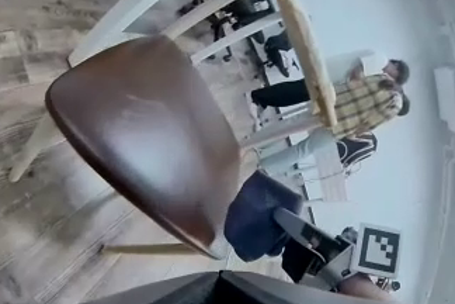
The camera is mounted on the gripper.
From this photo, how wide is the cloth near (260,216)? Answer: 113 millimeters wide.
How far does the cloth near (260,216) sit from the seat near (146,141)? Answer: I get 208 millimeters.
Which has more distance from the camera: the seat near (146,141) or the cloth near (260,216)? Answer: That's the cloth.
